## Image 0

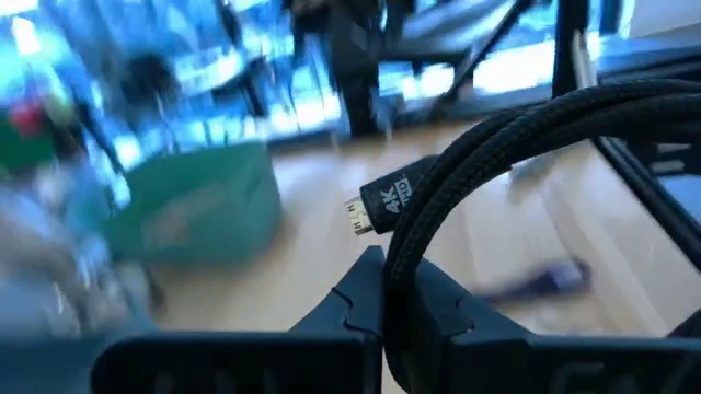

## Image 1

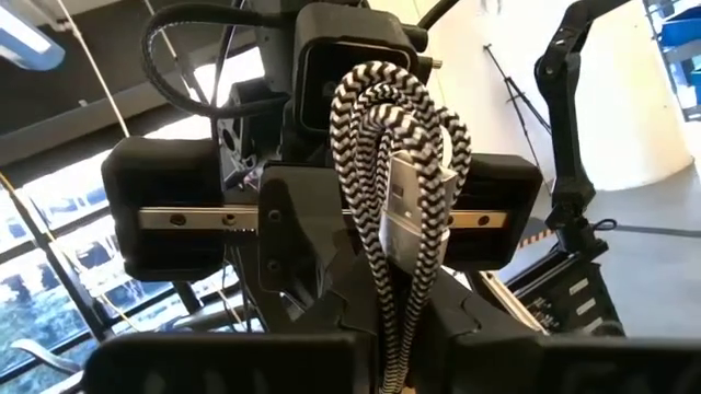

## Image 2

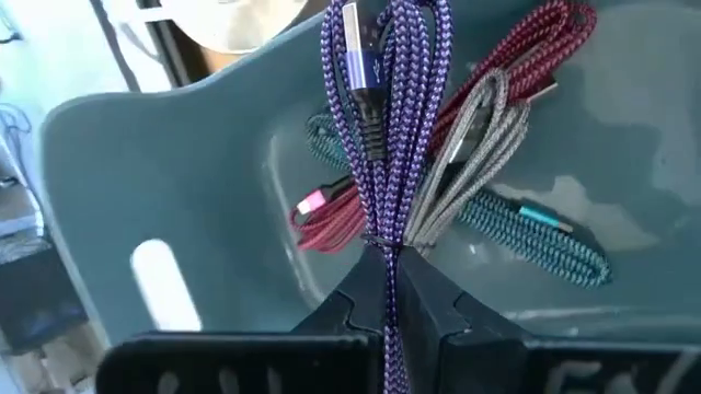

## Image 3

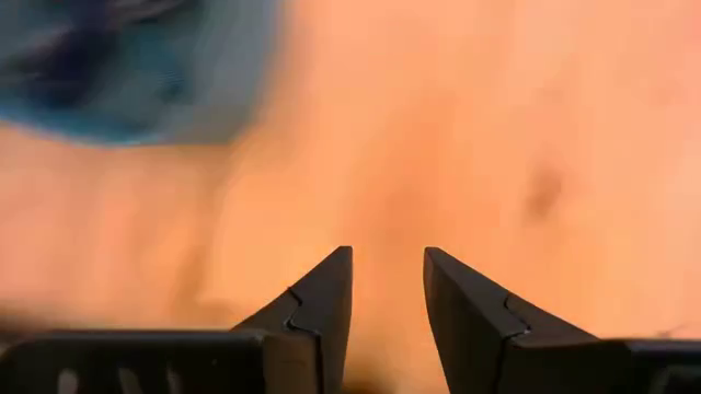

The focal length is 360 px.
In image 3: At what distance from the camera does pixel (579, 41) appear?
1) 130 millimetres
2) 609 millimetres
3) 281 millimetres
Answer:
3
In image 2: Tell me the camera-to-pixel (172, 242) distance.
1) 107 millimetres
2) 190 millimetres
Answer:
2
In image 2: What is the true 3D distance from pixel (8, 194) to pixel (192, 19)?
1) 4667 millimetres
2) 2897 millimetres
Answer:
2
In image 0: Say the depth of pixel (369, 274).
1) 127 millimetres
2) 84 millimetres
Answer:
2
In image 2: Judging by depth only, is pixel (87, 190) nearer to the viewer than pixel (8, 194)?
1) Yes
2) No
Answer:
1
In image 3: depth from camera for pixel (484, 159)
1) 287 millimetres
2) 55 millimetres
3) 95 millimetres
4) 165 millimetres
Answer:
1
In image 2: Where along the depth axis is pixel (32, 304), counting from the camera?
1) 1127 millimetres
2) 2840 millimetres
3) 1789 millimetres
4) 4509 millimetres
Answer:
3
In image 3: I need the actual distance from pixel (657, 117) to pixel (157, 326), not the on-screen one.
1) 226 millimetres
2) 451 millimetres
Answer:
2
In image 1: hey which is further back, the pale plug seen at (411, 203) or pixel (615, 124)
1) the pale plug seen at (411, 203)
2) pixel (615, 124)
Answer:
2
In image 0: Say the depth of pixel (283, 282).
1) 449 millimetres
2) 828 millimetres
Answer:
1
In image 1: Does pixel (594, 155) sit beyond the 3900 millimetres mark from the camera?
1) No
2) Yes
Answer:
1
